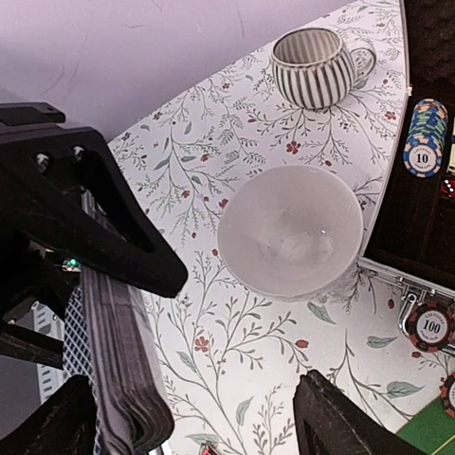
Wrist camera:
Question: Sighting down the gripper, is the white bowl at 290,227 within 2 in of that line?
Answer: nope

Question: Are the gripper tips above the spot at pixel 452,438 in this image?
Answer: Yep.

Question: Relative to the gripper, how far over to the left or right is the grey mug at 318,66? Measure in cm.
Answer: Laterally, the grey mug at 318,66 lies away from the gripper tips by 13.6 cm to the right.

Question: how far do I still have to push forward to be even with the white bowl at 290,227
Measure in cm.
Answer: For the fingertips to be even with the white bowl at 290,227, the arm must advance 19.6 cm.

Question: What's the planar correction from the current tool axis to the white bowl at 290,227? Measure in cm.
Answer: The alignment correction needed for the white bowl at 290,227 in the gripper frame is 9.1 cm to the right and 3.6 cm down.

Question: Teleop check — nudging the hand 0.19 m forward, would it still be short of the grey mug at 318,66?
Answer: yep

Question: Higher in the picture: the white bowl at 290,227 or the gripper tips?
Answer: The white bowl at 290,227 is higher in the picture.

